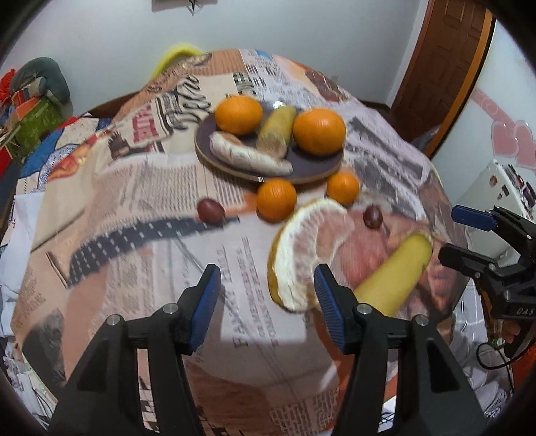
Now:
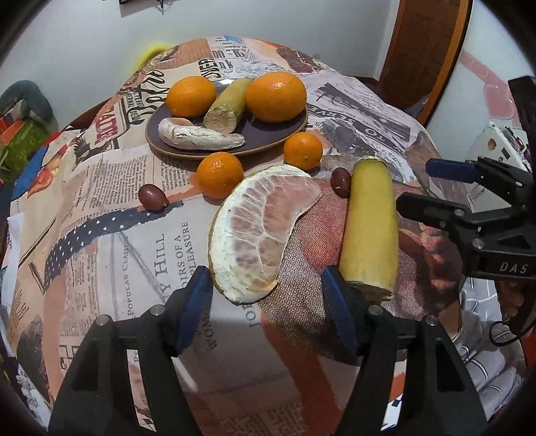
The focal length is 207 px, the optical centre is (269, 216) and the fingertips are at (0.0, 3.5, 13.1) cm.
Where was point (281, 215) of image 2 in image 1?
[327, 243]
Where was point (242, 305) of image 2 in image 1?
[298, 313]
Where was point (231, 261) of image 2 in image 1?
[293, 277]
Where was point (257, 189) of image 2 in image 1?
[311, 221]
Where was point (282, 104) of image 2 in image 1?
[328, 141]
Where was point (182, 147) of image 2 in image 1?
[238, 167]
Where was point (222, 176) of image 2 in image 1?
[282, 202]
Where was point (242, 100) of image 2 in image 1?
[290, 129]
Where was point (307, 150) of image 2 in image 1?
[348, 189]
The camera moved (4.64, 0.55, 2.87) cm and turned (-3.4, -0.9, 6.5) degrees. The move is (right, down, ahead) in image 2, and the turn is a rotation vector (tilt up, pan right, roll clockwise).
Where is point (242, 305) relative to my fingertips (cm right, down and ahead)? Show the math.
Same point in image 1: (298, 313)
Lens distortion: too large to triangulate
Depth by eye ≈ 11.1 cm
Right of the camera ≈ -1.6 cm
Down from the camera ≈ 5.2 cm
From the fingertips = (right, down, depth) - fingertips = (-1.6, 5.2, 11.1) - (0.0, 3.5, 13.1) = (-1.6, 1.7, -2.0) cm
Would the fingertips close on that exact spot? maybe
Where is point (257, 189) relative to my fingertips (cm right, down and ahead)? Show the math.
Same point in image 1: (311, 221)
Lens distortion: small
Without the rotation = (311, 221) rotated by (3.4, 0.9, -6.5) degrees = (314, 204)
Shift in x = 314 - 257 = 57 px
Pixels from centre = 314 - 269 = 45 px
Depth = (focal length · move right - pixels from centre · move ahead) / shift = (207 · 4.64 - 45 · 2.87) / 57 = (960.48 - 129.15) / 57 = 831.33 / 57 = 14.6 cm
Right of the camera = (x - centre x) · depth / focal length = (257 - 269) · 14.6 / 207 = -0.8 cm
Down from the camera = (y - centre y) · depth / focal length = (189 - 216) · 14.6 / 207 = -1.9 cm
From the fingertips = (right, down, depth) - fingertips = (-0.8, -1.9, 14.6) - (0.0, 3.5, 13.1) = (-0.8, -5.4, 1.5) cm
Would the fingertips close on that exact spot? no
